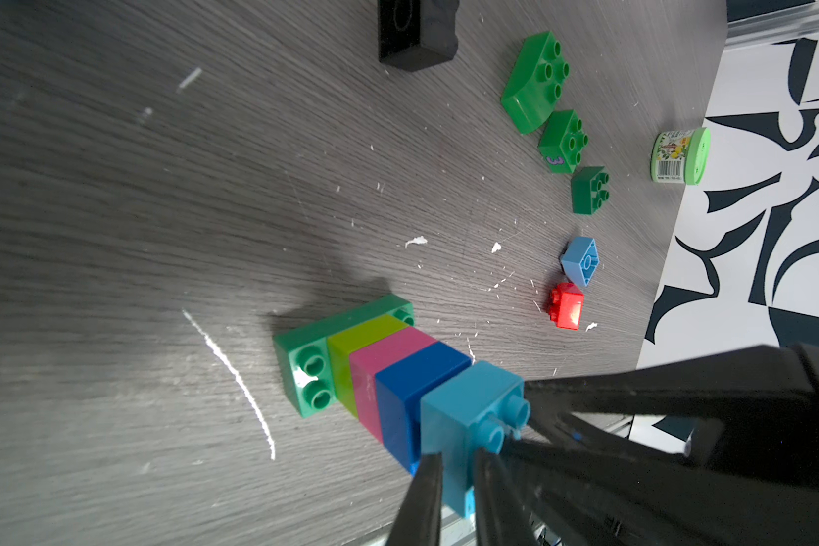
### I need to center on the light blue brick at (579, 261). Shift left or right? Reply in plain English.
Relative to my fingers, the light blue brick at (579, 261) is on my right.

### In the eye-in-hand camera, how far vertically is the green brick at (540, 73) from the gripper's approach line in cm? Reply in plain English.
To bring the jaws onto the green brick at (540, 73) vertically in the wrist view, the gripper should travel 10.5 cm up.

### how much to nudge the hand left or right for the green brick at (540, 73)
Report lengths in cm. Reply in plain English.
The left/right gap between the gripper fingers and the green brick at (540, 73) measures 5.4 cm right.

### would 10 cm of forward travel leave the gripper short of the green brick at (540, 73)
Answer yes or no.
yes

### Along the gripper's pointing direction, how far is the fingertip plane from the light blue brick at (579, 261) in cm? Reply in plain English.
For the fingertips to be even with the light blue brick at (579, 261), the arm must advance 21.8 cm.

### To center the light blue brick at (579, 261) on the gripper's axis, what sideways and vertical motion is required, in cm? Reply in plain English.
The in-plane displacement from the gripper axis to the light blue brick at (579, 261) amounts to 11.4 cm right and 3.0 cm down.

